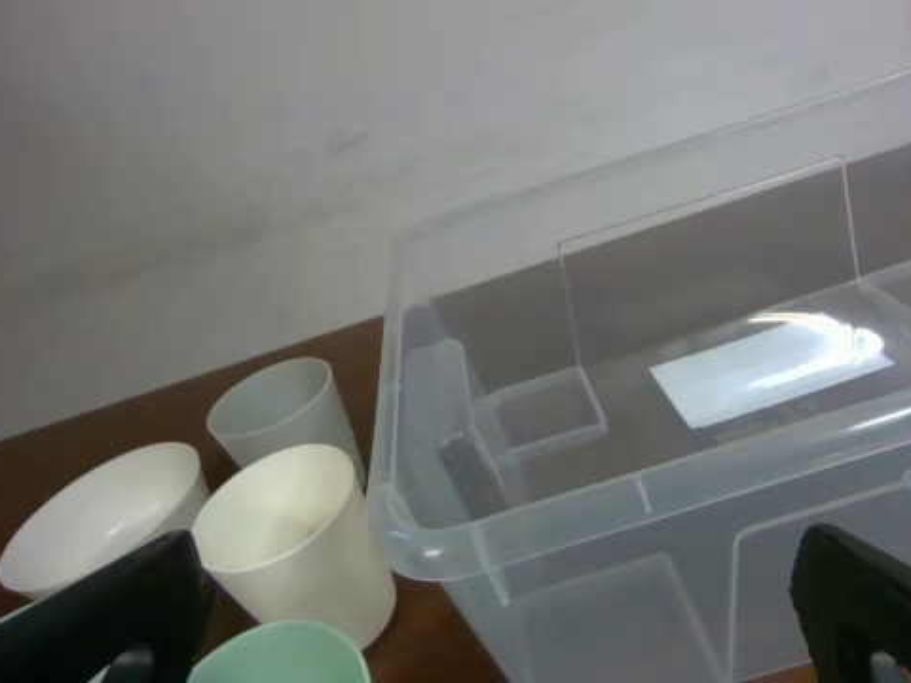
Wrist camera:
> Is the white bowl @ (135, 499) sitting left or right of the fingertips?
Left
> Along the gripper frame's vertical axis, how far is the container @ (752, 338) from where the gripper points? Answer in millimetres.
Down: 106 millimeters
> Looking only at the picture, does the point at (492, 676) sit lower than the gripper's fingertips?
Yes
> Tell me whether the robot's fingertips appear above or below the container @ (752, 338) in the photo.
Below
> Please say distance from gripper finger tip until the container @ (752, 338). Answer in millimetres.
About 357 millimeters
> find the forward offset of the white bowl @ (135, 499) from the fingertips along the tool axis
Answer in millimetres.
About 258 millimeters
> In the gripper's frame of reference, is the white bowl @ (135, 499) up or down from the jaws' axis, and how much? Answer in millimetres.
Down: 210 millimeters
